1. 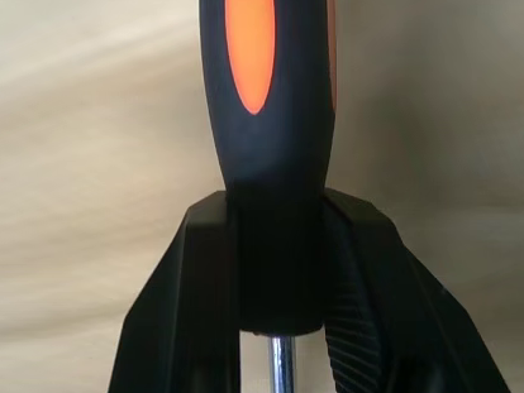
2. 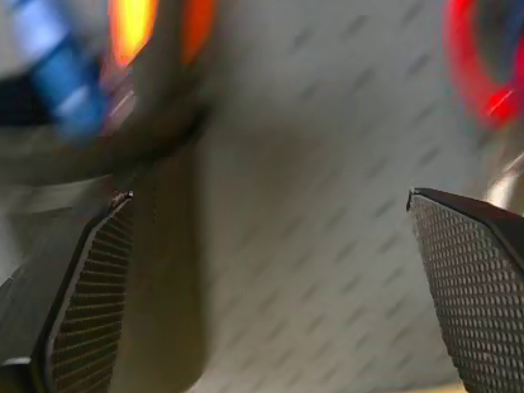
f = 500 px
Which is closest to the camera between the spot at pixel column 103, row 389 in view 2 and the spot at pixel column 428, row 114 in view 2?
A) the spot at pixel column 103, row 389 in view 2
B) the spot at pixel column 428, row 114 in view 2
A) the spot at pixel column 103, row 389 in view 2

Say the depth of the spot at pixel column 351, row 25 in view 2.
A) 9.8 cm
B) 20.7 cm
B) 20.7 cm

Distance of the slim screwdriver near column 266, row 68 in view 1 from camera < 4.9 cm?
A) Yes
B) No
B) No

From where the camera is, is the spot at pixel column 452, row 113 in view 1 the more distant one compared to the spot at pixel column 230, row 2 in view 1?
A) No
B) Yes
B) Yes

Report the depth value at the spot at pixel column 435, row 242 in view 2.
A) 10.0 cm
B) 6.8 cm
A) 10.0 cm

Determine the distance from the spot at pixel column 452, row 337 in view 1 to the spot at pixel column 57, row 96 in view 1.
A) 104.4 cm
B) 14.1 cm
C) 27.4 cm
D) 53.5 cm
B) 14.1 cm

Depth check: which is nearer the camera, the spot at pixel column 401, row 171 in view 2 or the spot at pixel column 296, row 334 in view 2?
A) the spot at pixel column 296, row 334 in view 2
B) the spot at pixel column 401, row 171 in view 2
B) the spot at pixel column 401, row 171 in view 2

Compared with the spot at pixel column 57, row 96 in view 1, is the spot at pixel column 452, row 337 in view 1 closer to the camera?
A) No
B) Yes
B) Yes

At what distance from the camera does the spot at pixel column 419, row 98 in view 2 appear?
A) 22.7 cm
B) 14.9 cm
A) 22.7 cm

